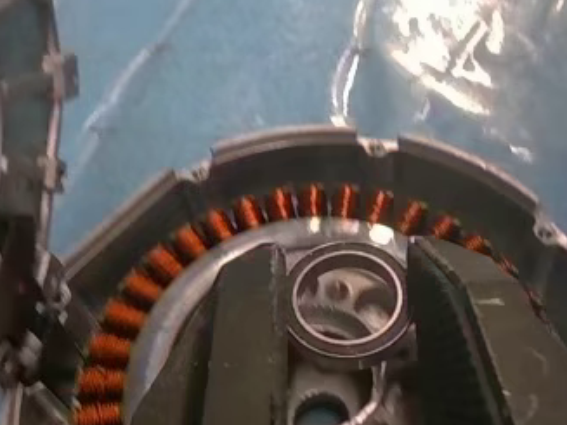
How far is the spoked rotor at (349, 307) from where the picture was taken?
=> 0.11 m
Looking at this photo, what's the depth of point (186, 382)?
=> 0.07 m
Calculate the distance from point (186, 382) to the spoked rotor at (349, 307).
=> 0.04 m
